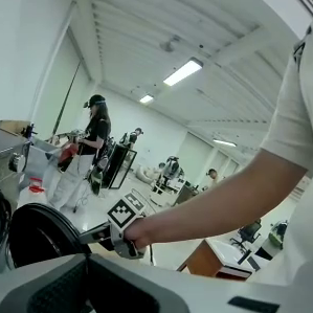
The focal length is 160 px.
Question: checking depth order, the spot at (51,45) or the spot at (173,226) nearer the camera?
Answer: The spot at (173,226)

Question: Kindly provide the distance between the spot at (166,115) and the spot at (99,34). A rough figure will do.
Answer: Roughly 3.1 metres

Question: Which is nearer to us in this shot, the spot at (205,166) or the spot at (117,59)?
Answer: The spot at (117,59)

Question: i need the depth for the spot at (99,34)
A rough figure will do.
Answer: Roughly 2.6 metres

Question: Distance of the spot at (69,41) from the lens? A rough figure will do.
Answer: Roughly 2.2 metres

